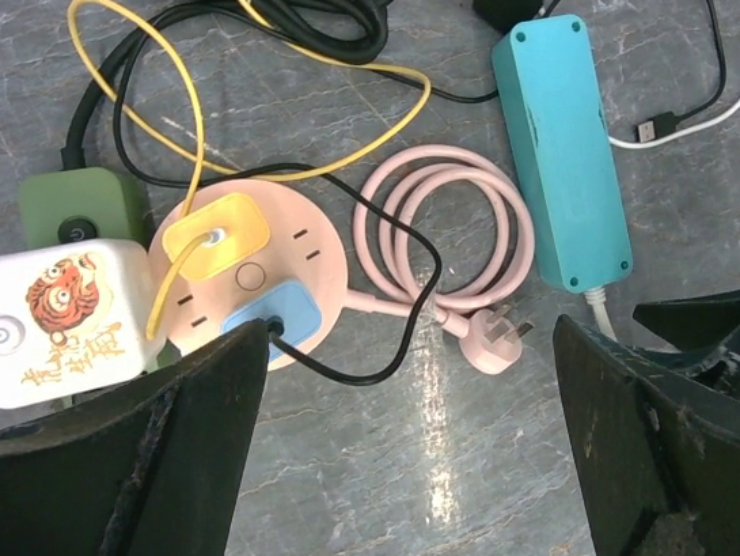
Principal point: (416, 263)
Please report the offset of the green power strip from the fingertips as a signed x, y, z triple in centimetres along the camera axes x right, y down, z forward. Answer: (-15.6, -4.7, 10.4)
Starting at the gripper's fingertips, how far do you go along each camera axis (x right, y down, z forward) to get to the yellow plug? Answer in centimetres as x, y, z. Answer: (-7.6, -3.7, 8.1)
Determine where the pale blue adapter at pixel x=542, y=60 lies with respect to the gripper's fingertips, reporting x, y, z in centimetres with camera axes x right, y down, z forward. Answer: (7.4, -13.5, 15.7)
